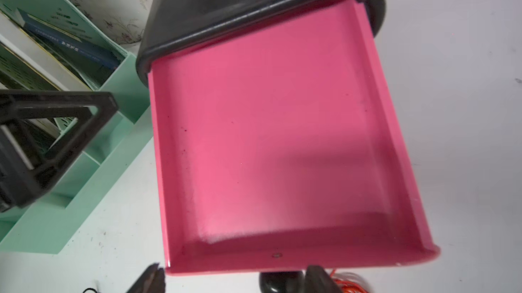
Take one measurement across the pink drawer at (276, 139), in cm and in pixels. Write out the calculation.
Actual size ≈ 17.3 cm
Endpoints: (155, 150), (399, 128)
Size in pixels = √((399 − 155)² + (150 − 128)²) = 245 px
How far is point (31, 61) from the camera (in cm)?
37.6
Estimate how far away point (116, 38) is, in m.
0.62
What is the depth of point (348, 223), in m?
0.16
